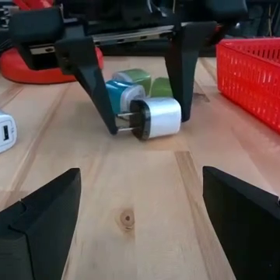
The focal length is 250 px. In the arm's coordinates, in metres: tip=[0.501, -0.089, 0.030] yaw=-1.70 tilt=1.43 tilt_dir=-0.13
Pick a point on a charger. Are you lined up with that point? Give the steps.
Charger: pixel (157, 117)
Spot straight below the gripper: (145, 241)
Offset right in the picture ≈ 0.016 m
Offset up in the picture ≈ 0.093 m
Picture right, in the arm's axes = (cos(yaw), sin(yaw)) = (cos(-1.70), sin(-1.70)) = (-0.129, -0.992)
Picture up, in the arm's axes = (-sin(yaw), cos(yaw)) = (0.992, -0.129)
Move = offset right * picture right + offset up * picture up = 0.016 * (-0.129, -0.992) + 0.093 * (0.992, -0.129) = (0.090, -0.028) m
New position = tip + move = (0.501, -0.089) + (0.090, -0.028) = (0.591, -0.117) m
Distance to move = sqrt(0.090^2 + (-0.028)^2) = 0.094 m
Lined up (within 0.02 m)? 0.094 >= 0.02, so no
